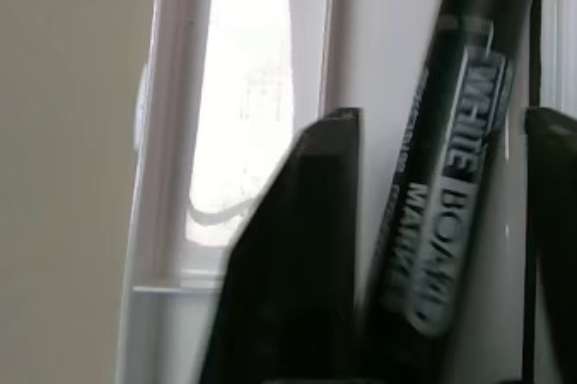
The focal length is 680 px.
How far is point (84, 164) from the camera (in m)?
0.16
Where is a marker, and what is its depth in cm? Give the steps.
Pixel: (465, 81)
Edge pixels: (414, 99), (503, 122)
Size in pixels = sqrt((503 - 414)^2 + (122 - 99)^2) = 92 px
Actual size: about 1.8 cm
Distance from the camera = focal length * actual size / size in pixels = 680 * 1.8 / 92 = 13.3 cm
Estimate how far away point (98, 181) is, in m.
0.16
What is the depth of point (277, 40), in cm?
15.8
